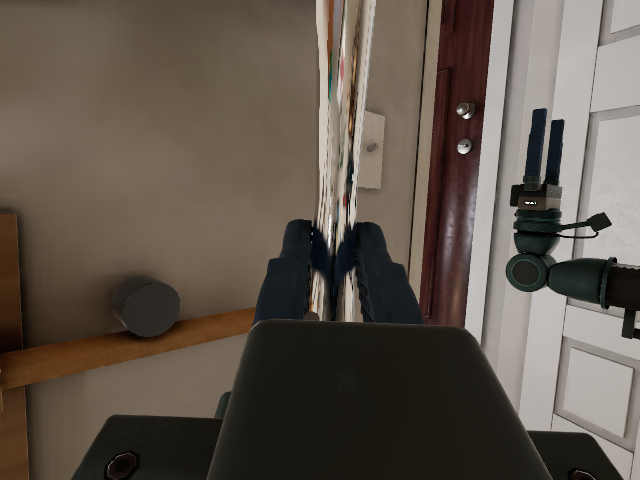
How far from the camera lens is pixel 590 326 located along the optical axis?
3.435ft

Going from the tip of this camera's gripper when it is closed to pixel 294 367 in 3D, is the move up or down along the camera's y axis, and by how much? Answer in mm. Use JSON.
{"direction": "down", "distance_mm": 16}

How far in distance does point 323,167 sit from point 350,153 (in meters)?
0.01

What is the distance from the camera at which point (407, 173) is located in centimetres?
65.2

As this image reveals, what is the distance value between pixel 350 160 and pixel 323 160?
0.01 meters

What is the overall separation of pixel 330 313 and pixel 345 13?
4.64 inches

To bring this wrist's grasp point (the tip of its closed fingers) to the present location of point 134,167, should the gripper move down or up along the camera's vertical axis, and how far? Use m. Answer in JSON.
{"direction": "up", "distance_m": 0.068}

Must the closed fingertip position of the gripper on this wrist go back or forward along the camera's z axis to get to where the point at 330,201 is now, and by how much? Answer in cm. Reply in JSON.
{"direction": "back", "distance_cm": 1.9}

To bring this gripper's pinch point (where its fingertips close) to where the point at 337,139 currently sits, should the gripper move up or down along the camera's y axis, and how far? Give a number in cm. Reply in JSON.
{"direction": "up", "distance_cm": 3.9}

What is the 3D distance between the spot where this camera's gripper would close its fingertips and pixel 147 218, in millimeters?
264

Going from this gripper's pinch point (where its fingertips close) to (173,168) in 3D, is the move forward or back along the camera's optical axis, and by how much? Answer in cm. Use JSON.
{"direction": "forward", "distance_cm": 20.6}

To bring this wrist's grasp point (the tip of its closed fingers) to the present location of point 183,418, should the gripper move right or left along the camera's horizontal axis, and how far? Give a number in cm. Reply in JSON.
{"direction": "left", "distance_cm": 2.9}

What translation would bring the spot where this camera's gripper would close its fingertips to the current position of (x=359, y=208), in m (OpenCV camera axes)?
(0.056, -0.048, 0.407)

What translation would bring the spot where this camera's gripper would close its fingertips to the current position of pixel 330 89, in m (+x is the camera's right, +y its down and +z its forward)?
(-0.002, -0.058, -0.025)

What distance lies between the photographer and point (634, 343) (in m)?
0.96

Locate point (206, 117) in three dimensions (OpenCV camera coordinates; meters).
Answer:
(-0.122, -0.132, 0.392)

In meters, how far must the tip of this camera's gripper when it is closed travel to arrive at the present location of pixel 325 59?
0.07

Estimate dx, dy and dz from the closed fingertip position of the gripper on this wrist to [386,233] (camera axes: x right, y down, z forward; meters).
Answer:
(0.109, -0.010, 0.461)

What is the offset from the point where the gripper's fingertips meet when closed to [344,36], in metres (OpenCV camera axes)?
(0.003, -0.077, -0.029)

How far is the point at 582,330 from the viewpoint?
106.5 cm
